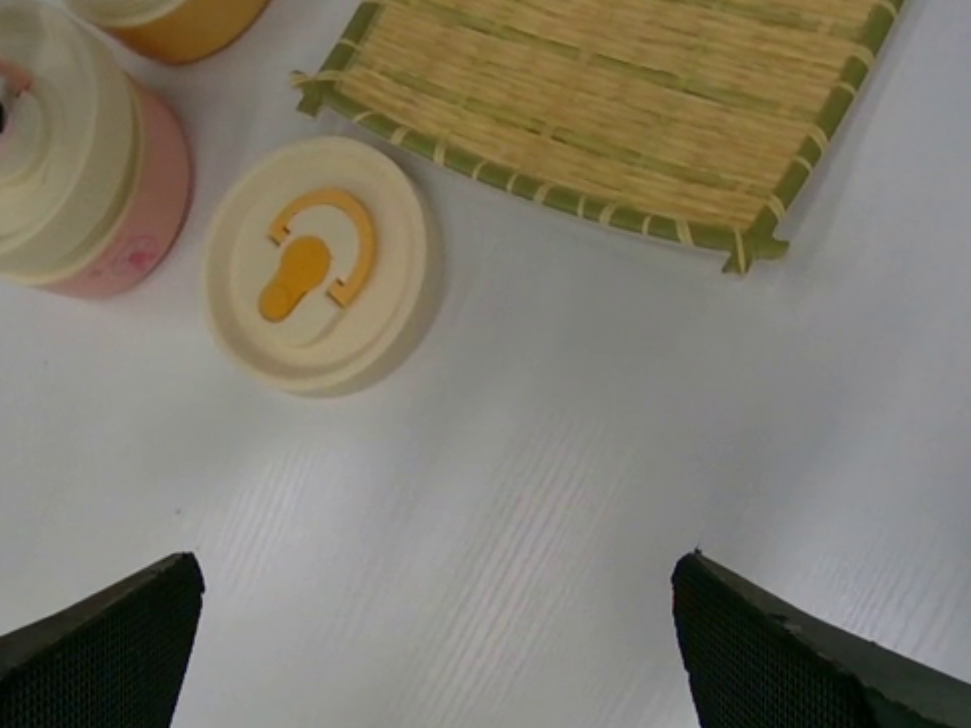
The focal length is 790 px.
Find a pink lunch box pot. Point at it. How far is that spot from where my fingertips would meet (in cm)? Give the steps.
Where the fingertips would meet: pixel (431, 570), depth ≈ 14.9 cm
Pink lunch box pot: pixel (111, 227), depth ≈ 35.5 cm
Ahead = object depth - fingertip depth = 35.5 - 14.9 = 20.6 cm
Right of the fingertips ≈ -15.1 cm
Down from the fingertips ≈ -12.7 cm
Distance = √(ahead² + right² + down²) = √(20.6² + (-15.1)² + (-12.7)²) = 28.5 cm
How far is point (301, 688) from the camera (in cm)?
35.7
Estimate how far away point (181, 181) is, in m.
0.380
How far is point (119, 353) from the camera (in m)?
0.402
